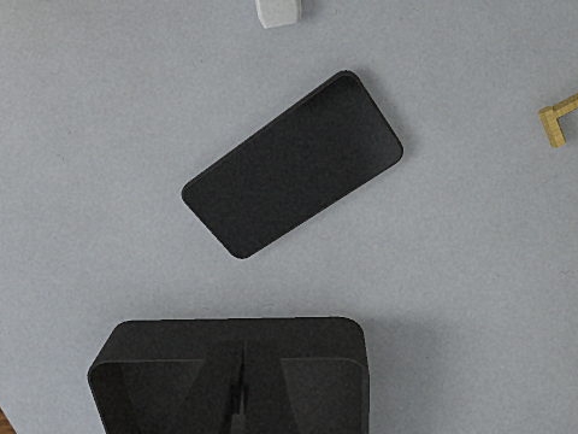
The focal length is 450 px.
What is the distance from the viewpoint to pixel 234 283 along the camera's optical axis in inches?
13.77

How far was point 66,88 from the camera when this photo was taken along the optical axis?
29.2 centimetres

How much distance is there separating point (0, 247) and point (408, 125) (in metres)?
0.314

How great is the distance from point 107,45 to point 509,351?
1.217ft

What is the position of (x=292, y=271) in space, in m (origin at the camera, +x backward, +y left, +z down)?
(-0.342, -0.002, 0.042)

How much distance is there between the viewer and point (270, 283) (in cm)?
34.8

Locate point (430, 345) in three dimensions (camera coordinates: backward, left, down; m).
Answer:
(-0.365, -0.115, 0.105)

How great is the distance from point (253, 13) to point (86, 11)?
0.328 feet

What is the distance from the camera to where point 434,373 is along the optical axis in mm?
377

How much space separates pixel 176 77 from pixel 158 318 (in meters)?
0.194

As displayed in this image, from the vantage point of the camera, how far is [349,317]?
35.7 cm

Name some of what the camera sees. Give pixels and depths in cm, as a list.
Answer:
- tray [166, 385]: 39.7 cm
- phone [294, 166]: 29.6 cm

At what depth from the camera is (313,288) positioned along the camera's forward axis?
34.7cm

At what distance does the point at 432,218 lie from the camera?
315 mm

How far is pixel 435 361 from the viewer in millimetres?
371
